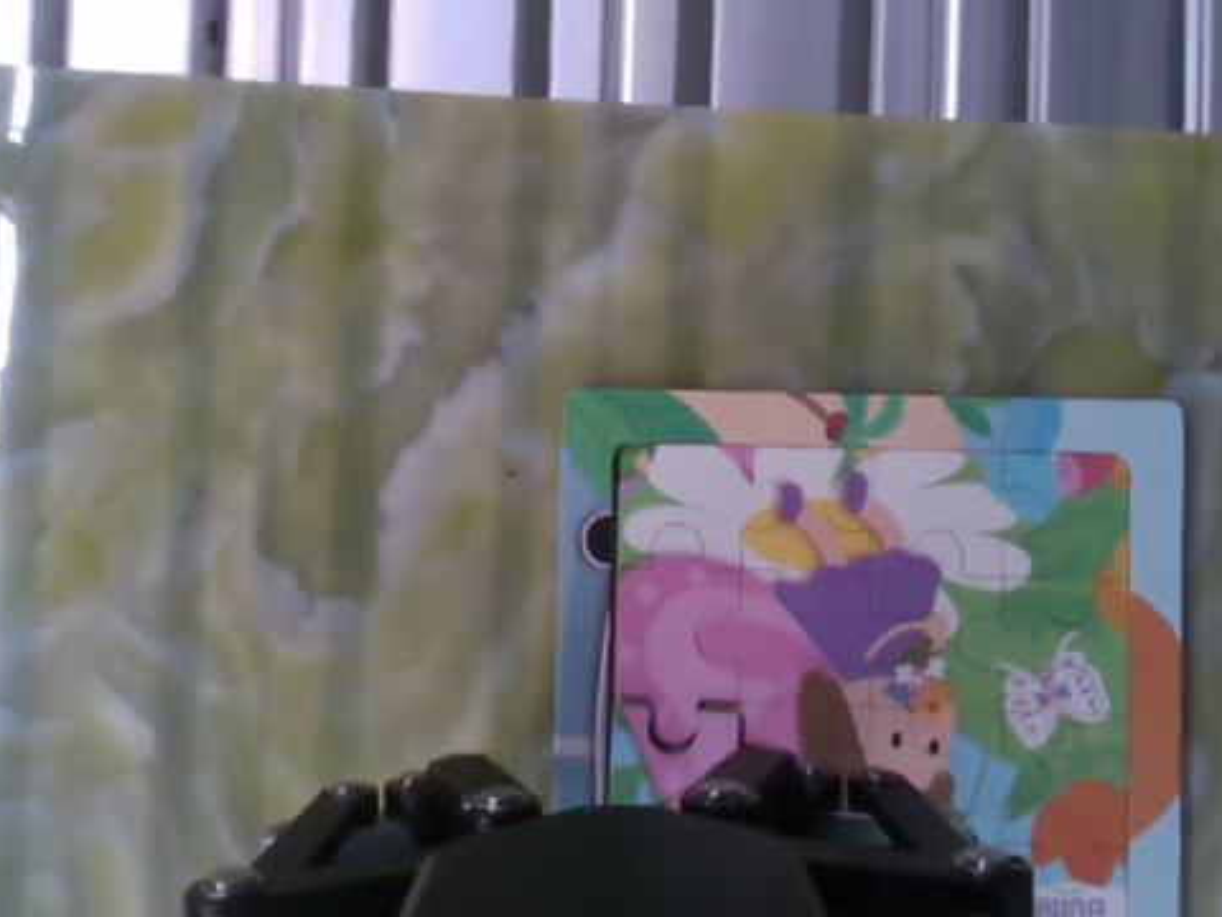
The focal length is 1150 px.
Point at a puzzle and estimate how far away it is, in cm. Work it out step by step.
Location: (882, 612)
Opposite edges: (601, 646), (1178, 659)
Size in pixels = √((1178 - 601)² + (659 - 646)²) = 577 px
Physical size ≈ 13.6 cm
Distance = focal length × physical size / size in pixels = 1150 × 13.6 / 577 = 27.1 cm
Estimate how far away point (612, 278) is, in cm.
28.0
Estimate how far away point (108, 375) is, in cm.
28.0
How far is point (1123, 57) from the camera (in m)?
0.283
